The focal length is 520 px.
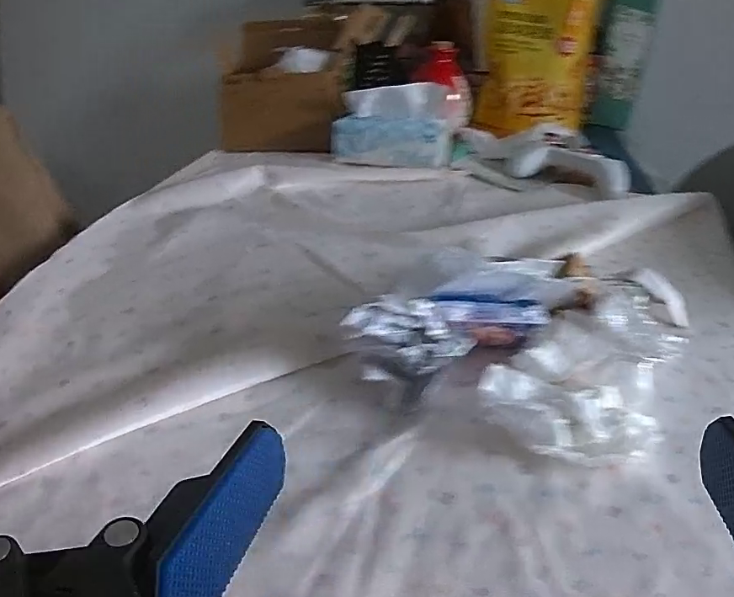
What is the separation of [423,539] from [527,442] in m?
0.08

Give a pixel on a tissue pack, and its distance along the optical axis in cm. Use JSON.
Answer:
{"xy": [389, 136], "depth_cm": 61.6}

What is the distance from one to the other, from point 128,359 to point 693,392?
15.69 inches

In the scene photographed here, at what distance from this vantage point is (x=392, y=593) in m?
0.21

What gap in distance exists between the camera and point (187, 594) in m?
0.07

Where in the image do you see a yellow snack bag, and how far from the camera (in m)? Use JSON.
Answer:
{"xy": [540, 52], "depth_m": 0.750}

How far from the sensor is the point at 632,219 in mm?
492

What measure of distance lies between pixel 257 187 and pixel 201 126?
2.540 ft

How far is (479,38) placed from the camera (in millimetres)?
932

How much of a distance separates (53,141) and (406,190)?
1410 mm

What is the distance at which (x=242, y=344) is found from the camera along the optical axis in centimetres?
35.0

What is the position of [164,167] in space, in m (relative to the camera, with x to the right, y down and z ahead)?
(-0.566, -0.339, 1.308)

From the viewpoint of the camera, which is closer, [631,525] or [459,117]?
[631,525]

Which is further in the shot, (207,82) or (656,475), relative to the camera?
(207,82)

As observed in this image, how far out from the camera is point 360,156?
0.63m

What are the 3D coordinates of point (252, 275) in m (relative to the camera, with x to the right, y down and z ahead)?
(-0.098, -0.018, 0.432)

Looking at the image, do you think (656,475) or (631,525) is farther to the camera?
(656,475)

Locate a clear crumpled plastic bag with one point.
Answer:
[566,414]

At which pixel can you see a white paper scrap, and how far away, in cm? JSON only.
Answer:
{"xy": [667, 292], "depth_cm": 36.1}

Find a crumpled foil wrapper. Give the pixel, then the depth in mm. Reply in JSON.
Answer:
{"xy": [397, 343], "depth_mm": 280}

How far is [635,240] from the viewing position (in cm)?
49.5

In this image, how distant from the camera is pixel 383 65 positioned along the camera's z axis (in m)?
0.87
